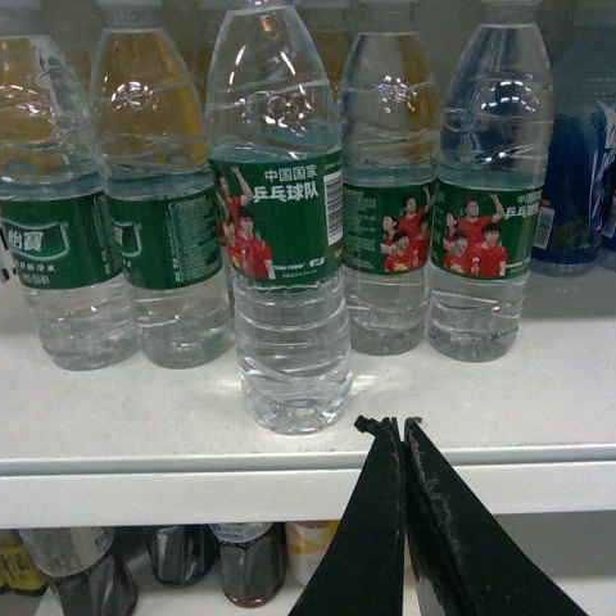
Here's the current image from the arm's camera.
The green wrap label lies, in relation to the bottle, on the left side of it in the image.
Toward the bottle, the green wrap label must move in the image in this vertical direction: up.
